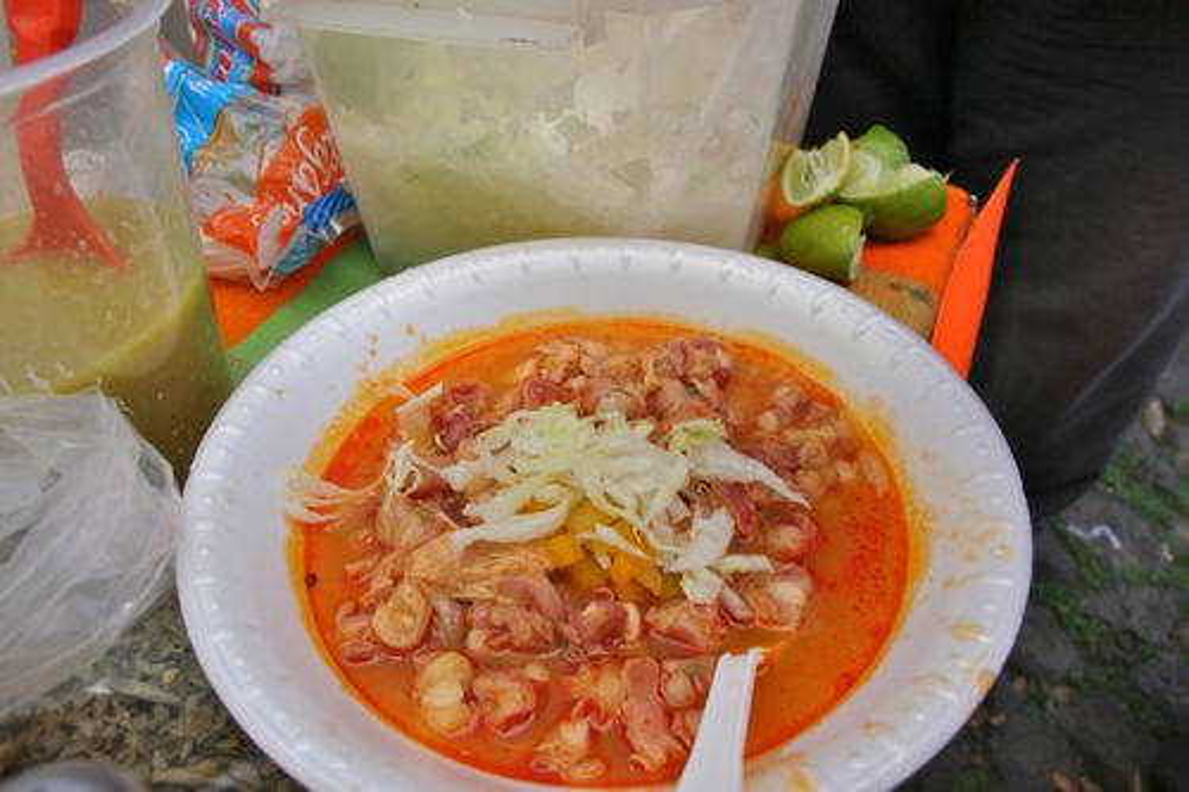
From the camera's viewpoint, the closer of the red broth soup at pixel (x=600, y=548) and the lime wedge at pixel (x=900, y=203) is the red broth soup.
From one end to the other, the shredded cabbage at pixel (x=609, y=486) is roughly 0.100 m.
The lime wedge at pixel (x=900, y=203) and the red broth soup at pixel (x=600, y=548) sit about 0.178 m from each other.
